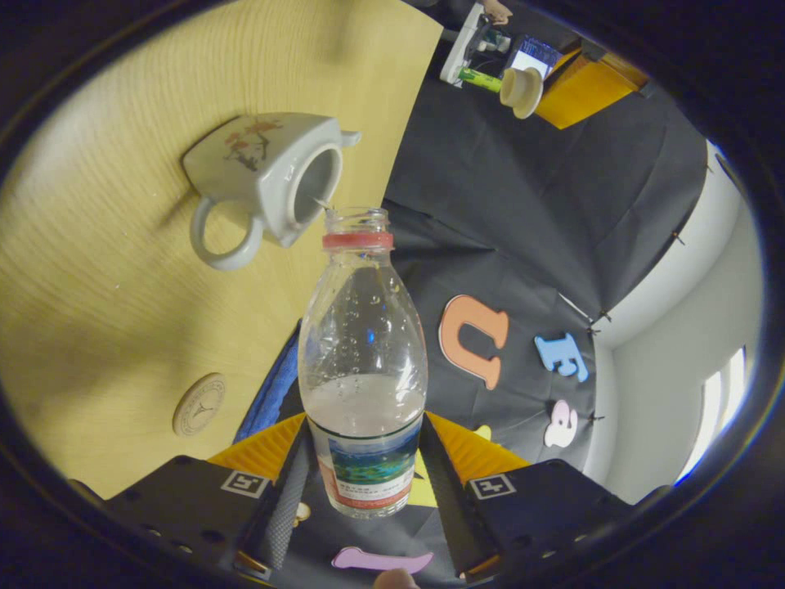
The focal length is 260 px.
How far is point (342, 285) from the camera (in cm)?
10.0
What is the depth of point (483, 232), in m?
1.002
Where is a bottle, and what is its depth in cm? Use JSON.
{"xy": [363, 350], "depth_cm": 9.6}
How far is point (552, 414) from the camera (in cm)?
74.9
